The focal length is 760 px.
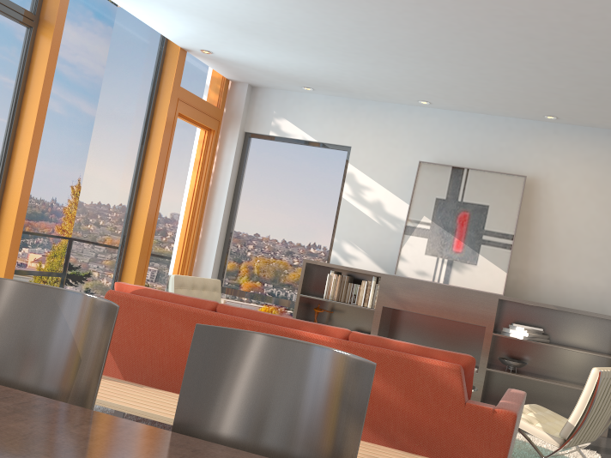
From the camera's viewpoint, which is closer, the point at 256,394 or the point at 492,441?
the point at 256,394

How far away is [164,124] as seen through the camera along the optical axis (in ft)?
26.9

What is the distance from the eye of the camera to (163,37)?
826cm

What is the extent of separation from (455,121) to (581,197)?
165cm

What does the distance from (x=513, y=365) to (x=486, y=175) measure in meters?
2.11

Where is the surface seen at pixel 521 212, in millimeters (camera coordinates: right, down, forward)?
(2390, -185, 8317)

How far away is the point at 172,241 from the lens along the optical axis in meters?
8.97

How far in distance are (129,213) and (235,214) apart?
1663mm

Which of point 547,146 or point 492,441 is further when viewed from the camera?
point 547,146

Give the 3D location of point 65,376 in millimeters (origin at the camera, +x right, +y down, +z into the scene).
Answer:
(-655, 406, 2118)

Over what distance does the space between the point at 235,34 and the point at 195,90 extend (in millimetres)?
1699

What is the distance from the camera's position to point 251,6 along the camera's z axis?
637cm

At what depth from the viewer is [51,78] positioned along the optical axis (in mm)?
6446

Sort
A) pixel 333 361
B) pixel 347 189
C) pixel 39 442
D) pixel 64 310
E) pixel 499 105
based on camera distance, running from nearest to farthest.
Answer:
pixel 39 442, pixel 333 361, pixel 64 310, pixel 499 105, pixel 347 189

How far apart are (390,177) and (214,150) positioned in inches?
86.4

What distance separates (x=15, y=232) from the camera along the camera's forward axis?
636 centimetres

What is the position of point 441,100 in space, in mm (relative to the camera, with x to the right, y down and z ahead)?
(1496, -1410, 8312)

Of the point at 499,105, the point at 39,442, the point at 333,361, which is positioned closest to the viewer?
the point at 39,442

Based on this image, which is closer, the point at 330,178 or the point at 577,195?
the point at 577,195

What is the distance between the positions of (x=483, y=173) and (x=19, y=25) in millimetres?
4859

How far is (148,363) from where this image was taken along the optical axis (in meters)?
4.25

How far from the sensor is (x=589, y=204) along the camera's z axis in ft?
26.5

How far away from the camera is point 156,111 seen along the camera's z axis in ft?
27.1
